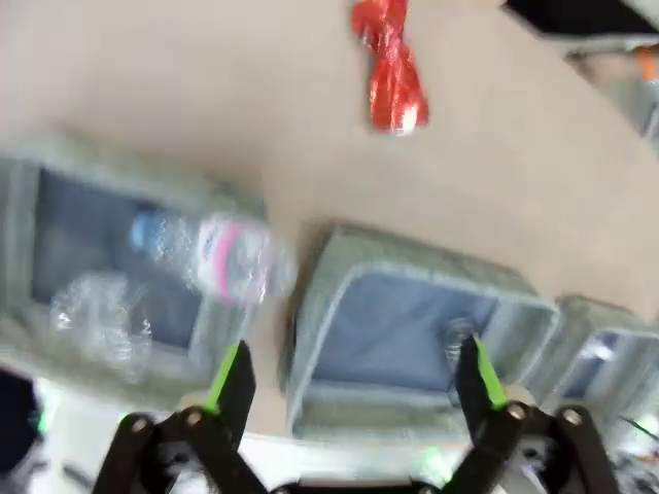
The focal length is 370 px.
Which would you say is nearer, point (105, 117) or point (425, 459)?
point (105, 117)

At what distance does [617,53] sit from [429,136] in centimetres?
36.9

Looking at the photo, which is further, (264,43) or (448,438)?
(448,438)

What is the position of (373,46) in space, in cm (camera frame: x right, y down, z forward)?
(3.4, -17.9, 29.1)

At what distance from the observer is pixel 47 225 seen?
30.7cm

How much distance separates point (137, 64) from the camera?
0.28m

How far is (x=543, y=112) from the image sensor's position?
373 mm

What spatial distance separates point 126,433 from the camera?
8.5cm

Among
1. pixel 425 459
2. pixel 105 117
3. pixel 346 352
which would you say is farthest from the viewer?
pixel 425 459

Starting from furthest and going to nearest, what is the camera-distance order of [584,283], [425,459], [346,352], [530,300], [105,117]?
1. [425,459]
2. [584,283]
3. [346,352]
4. [530,300]
5. [105,117]

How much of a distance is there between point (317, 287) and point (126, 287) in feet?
0.64

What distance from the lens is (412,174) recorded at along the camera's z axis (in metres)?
0.37

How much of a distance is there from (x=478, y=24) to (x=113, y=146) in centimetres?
38.7

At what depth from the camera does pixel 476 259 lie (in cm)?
42.1

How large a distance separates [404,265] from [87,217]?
30.8cm

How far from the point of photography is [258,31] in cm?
29.3

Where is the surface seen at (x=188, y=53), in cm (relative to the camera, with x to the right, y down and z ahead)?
(-13.1, -18.1, 28.8)

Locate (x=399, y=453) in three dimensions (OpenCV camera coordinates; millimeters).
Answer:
(146, 449, 747)

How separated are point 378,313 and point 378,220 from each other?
10.7 centimetres

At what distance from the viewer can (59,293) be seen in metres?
0.34

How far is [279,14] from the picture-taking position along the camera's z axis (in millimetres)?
291

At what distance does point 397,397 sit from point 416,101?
0.37 m

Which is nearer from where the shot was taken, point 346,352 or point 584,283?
point 346,352
